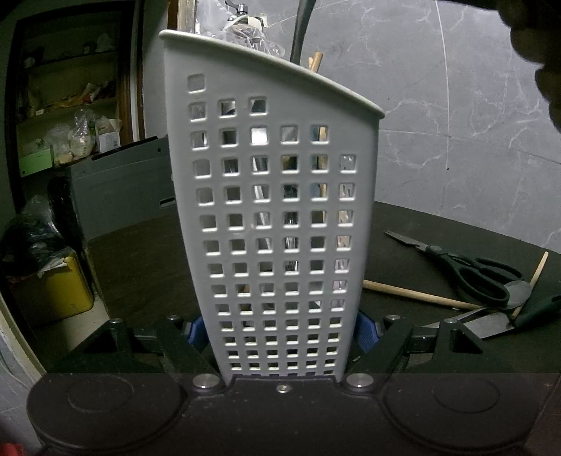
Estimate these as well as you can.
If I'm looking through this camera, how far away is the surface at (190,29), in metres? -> That's 0.550 metres.
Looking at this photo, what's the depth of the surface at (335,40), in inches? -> It's about 16.6 inches away.
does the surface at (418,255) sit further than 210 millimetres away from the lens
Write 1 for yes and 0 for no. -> 1
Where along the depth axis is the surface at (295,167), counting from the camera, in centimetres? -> 6.7 centimetres from the camera.
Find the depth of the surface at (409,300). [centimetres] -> 20.2 centimetres from the camera.
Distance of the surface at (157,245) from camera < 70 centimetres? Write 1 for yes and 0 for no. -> 1
